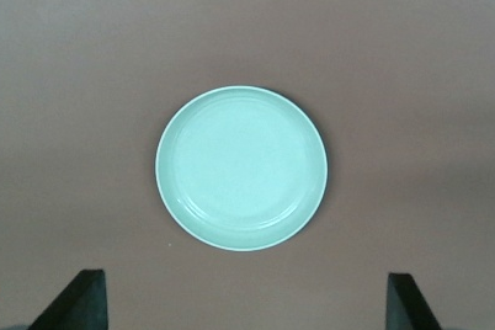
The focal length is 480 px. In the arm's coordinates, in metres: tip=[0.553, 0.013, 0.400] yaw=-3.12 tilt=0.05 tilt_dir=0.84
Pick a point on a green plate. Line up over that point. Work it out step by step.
Green plate: at (239, 154)
Going straight down, the gripper lands at: (282, 109)
Offset right in the picture ~ -0.052 m
Offset up in the picture ~ -0.055 m
Picture right, in the arm's axes = (cos(yaw), sin(yaw)) = (cos(-3.12), sin(-3.12)) = (-1.000, -0.022)
Picture up, in the arm's axes = (-sin(yaw), cos(yaw)) = (0.022, -1.000)
Move = offset right * picture right + offset up * picture up = -0.052 * (-1.000, -0.022) + (-0.055) * (0.022, -1.000) = (0.051, 0.056) m
New position = tip + move = (0.553, 0.013) + (0.051, 0.056) = (0.604, 0.069) m
Distance to move = sqrt(0.051**2 + 0.056**2) = 0.076 m
Lined up already (within 0.02 m)? 0.076 >= 0.02, so no
